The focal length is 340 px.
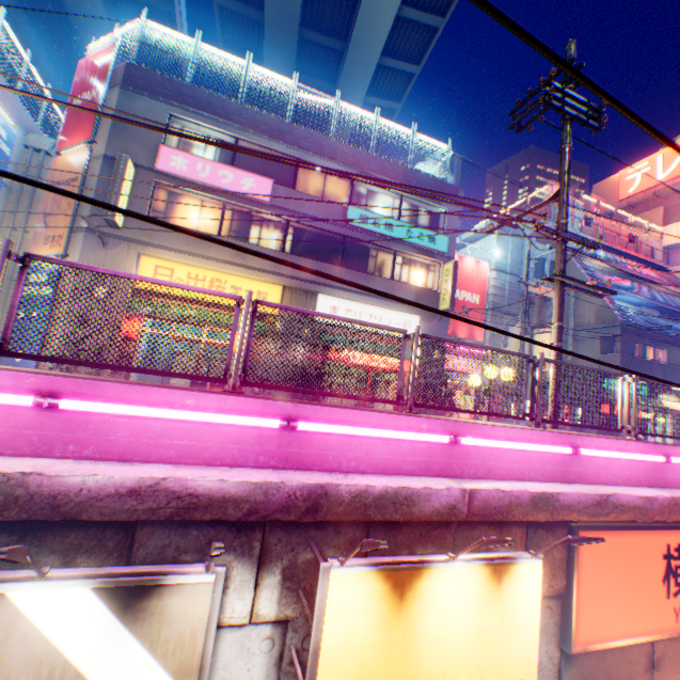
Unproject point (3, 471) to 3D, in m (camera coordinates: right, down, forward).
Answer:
(-2.73, 1.07, 2.77)

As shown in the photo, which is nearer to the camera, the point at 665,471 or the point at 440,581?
the point at 440,581

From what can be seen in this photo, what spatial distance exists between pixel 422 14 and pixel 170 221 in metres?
20.5

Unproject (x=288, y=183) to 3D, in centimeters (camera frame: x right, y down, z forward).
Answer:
(-242, -741, 1615)

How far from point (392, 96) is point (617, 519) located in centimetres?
3179

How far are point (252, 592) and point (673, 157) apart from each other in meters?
56.4

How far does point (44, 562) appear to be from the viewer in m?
2.93

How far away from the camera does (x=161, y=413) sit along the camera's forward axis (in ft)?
11.4

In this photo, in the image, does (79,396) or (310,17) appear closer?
(79,396)

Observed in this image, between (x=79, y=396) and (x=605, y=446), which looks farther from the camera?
(x=605, y=446)

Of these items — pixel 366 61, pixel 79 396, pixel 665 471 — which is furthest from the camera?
pixel 366 61

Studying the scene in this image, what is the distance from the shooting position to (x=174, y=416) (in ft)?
11.5

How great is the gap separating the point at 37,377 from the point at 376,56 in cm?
2769

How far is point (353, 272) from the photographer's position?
53.1ft

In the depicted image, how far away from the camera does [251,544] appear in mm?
3511

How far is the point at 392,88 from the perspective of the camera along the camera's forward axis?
87.8 feet

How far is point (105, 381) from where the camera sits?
11.5 feet

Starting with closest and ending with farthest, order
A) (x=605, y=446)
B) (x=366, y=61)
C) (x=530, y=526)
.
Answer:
1. (x=530, y=526)
2. (x=605, y=446)
3. (x=366, y=61)

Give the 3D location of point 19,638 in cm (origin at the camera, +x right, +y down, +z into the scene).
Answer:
(-222, 208, 237)

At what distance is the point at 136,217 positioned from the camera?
2.08 metres

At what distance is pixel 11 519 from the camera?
2770 mm

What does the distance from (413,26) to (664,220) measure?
3580 centimetres

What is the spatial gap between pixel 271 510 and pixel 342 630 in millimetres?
1214
